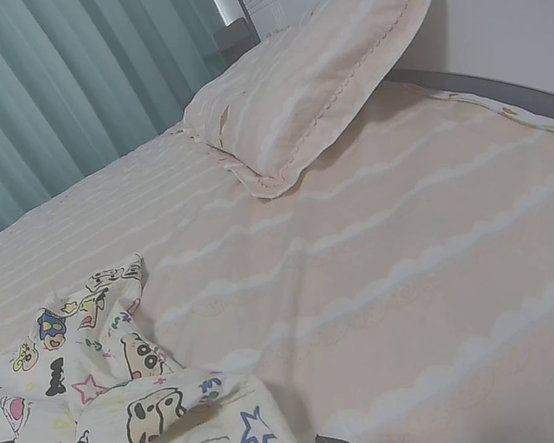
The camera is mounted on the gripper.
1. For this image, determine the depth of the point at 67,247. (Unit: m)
~0.482 metres.
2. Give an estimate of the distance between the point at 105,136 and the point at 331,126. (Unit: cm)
~121.4 centimetres.
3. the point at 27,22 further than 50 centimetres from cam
Yep.
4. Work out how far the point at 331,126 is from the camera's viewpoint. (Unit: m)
~0.426 metres.
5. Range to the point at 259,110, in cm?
~44.0 centimetres.
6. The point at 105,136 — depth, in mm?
~1281 millimetres.
